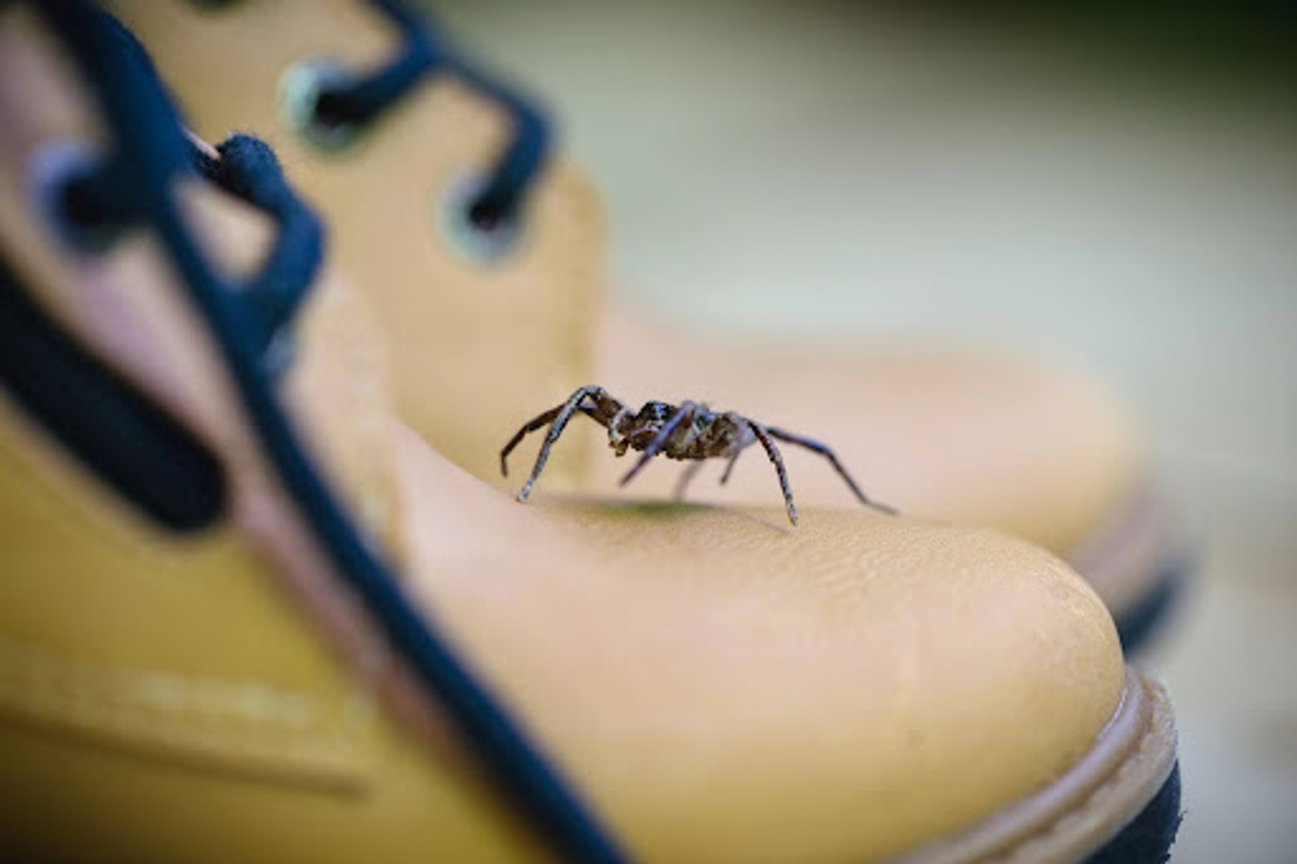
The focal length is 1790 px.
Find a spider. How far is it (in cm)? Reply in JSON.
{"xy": [672, 439], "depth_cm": 21.4}
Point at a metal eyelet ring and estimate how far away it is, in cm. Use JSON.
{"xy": [56, 186], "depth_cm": 17.3}
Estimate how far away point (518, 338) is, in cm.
26.3
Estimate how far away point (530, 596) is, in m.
0.183
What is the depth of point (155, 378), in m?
0.171
